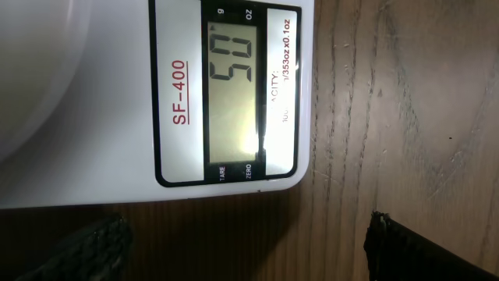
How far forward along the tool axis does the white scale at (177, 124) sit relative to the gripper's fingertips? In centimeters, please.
1.4 cm
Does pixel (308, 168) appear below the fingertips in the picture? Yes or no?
no
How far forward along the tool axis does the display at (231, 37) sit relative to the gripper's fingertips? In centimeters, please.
3.0 cm
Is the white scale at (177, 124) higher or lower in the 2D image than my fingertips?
higher
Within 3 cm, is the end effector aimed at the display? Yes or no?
no
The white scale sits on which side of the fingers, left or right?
left
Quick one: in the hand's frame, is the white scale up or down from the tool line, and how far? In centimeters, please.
up by 3.7 cm
